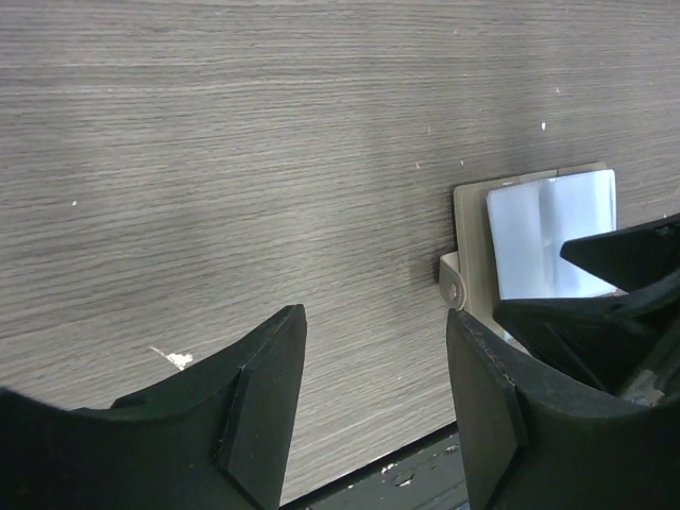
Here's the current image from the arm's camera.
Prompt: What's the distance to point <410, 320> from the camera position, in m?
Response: 0.282 m from the camera.

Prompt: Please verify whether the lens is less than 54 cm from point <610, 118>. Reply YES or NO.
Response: YES

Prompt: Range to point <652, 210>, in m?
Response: Looks like 0.387 m.

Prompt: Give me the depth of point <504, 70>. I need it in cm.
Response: It's roughly 29.4 cm from the lens.

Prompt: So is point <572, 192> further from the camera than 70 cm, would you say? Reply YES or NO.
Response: NO

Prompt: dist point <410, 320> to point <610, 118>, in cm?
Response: ~23.8 cm

